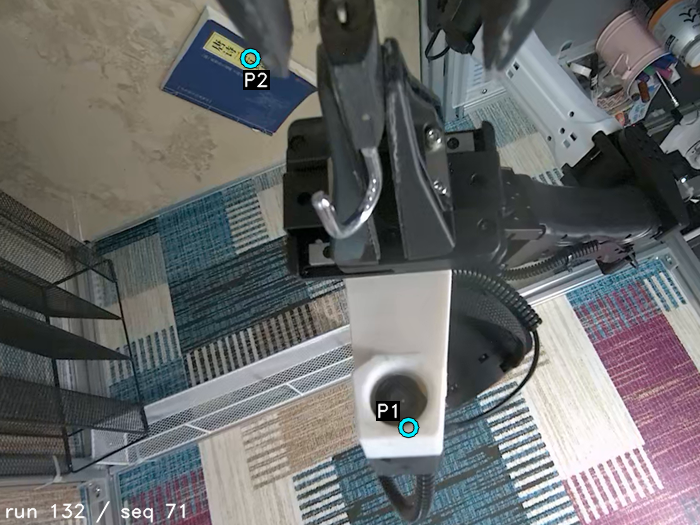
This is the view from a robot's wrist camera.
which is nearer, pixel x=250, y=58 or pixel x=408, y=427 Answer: Pixel x=408, y=427.
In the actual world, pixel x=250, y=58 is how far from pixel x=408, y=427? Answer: 58.3 cm.
